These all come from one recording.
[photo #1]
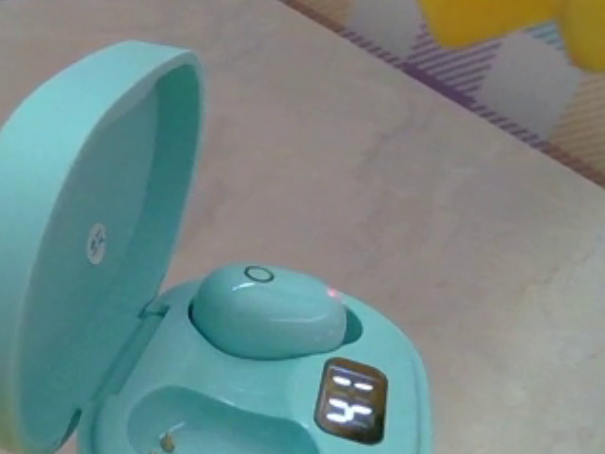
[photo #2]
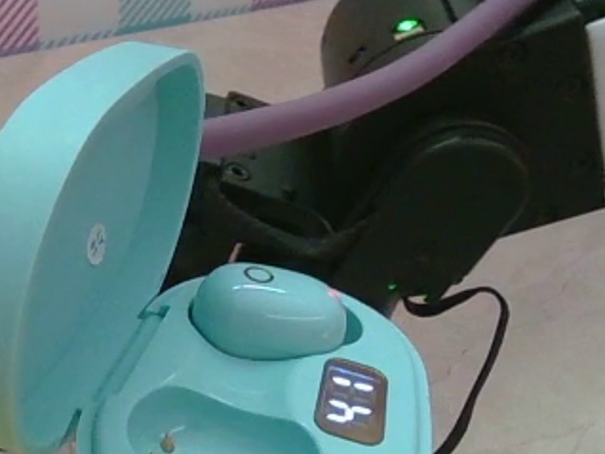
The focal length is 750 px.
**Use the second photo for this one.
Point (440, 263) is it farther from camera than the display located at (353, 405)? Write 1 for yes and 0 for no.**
1

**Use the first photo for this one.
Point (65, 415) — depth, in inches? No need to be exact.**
Maybe 3 in.

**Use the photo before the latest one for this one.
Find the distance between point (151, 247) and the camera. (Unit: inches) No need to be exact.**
Approximately 4 in.

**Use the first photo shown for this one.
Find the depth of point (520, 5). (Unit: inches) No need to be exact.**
6 in, roughly.

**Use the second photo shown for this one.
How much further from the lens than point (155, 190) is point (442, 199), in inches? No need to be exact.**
Roughly 3 in farther from the camera.

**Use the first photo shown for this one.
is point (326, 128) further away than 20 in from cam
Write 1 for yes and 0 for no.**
1

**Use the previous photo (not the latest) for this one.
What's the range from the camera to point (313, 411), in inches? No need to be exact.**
Close to 3 in.

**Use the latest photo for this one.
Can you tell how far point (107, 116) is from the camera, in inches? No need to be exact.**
It's about 3 in away.

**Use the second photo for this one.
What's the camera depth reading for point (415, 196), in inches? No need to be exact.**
Around 7 in.

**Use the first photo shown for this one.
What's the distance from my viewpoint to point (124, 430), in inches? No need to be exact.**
Approximately 3 in.

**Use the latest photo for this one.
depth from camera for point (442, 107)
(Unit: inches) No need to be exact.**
7 in, roughly.

